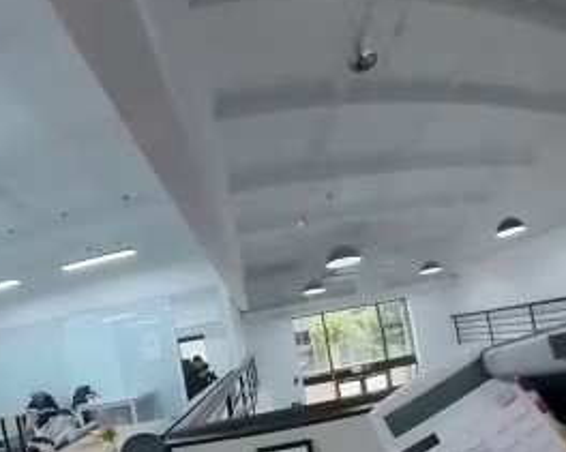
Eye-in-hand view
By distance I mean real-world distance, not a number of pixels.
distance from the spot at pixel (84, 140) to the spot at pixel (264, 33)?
231 cm
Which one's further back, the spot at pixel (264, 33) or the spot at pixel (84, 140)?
The spot at pixel (84, 140)
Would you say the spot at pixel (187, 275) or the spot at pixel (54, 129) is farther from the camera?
The spot at pixel (187, 275)
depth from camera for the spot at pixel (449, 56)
378 cm
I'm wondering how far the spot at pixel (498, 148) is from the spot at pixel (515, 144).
34 cm
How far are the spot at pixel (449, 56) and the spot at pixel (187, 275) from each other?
535 cm
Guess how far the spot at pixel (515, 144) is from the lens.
556 cm
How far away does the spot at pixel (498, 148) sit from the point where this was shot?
568 cm
